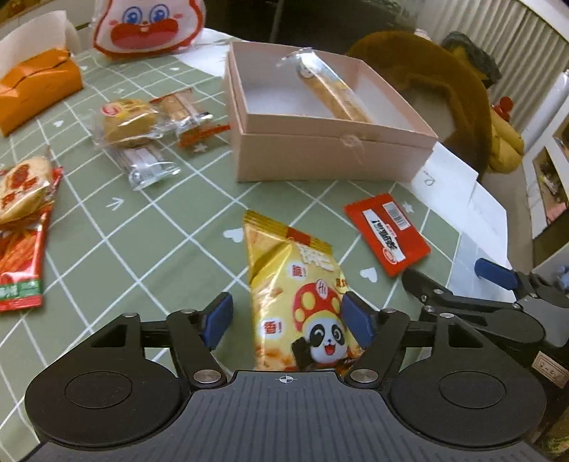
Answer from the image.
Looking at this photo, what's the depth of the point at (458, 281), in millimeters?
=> 215 mm
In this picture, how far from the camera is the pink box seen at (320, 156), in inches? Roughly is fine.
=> 9 in
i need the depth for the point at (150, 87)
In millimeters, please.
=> 288 mm
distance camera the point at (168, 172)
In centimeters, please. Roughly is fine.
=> 20 cm
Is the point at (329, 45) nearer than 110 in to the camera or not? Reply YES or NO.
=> YES
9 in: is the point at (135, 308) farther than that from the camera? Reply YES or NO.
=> NO
